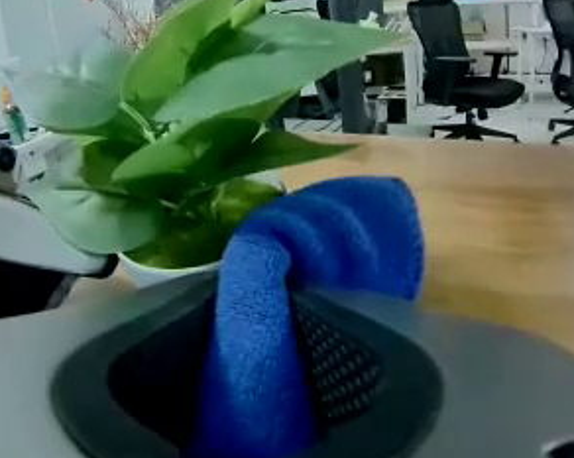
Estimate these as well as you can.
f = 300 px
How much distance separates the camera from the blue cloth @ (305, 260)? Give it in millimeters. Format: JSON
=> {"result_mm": 109}
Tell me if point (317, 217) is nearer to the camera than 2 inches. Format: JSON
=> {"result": false}
